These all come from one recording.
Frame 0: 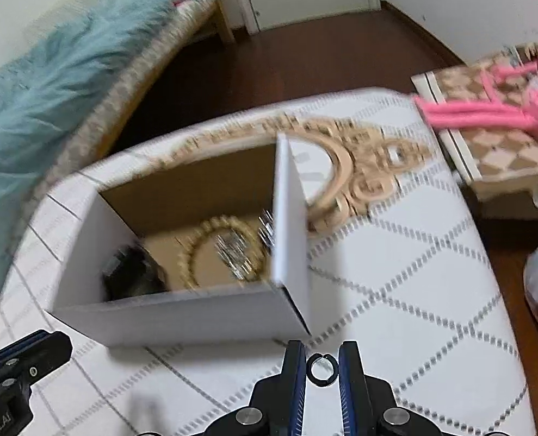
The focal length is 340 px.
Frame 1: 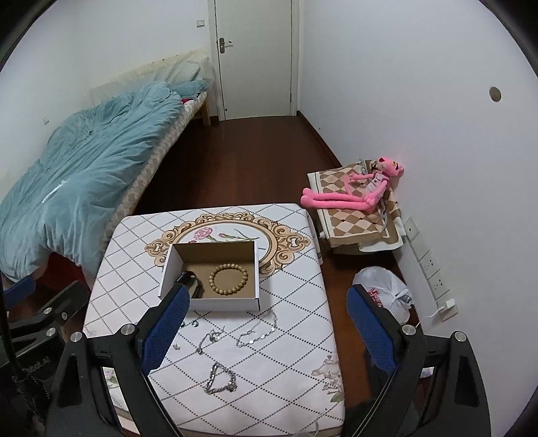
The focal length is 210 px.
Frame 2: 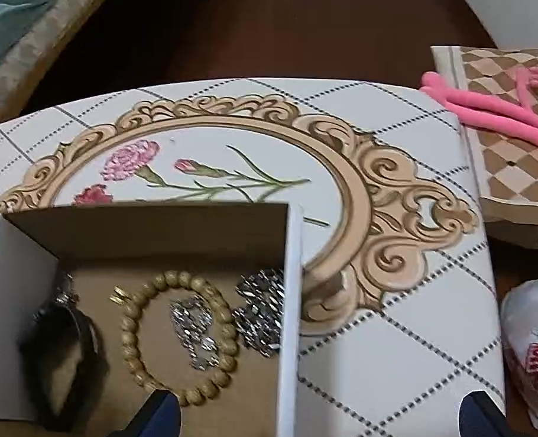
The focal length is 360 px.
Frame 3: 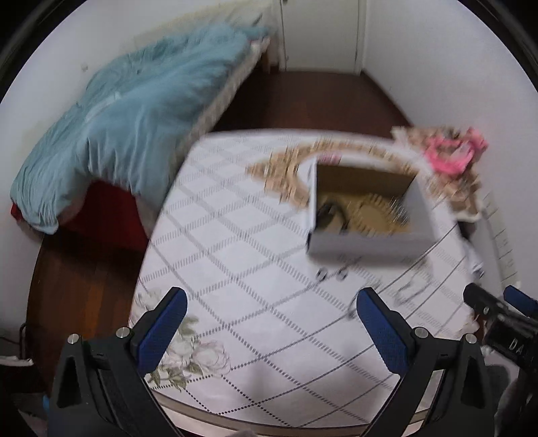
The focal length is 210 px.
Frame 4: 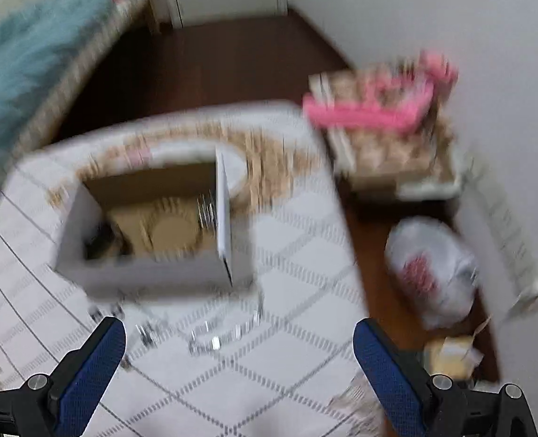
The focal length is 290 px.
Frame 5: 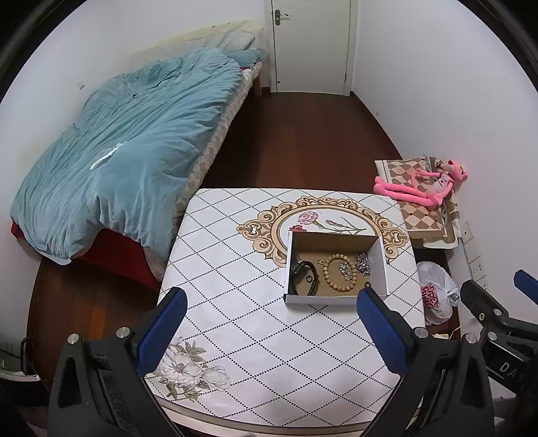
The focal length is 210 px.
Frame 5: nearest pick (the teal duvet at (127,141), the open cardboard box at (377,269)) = The open cardboard box.
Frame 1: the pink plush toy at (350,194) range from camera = 92.4cm.
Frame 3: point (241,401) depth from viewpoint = 19.3cm.
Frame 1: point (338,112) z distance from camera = 124.3cm.
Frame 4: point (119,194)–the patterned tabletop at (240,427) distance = 29.6cm.
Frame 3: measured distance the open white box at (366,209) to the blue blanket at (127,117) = 49.3cm.
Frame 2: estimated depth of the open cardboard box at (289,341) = 12.8cm.
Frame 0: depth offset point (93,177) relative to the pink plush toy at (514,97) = -18.6cm.
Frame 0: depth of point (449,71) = 75.9cm.
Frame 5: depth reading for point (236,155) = 133.9cm.
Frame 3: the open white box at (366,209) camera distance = 31.5cm.
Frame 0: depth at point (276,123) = 37.7cm.
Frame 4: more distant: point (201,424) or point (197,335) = Point (197,335).
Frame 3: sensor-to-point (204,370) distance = 21.5cm.
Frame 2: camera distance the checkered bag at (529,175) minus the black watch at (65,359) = 31.3cm.
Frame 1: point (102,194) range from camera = 48.6cm.
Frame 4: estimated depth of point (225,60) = 146.0cm.
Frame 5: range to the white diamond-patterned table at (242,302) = 37.7cm.
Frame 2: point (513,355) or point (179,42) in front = Point (513,355).
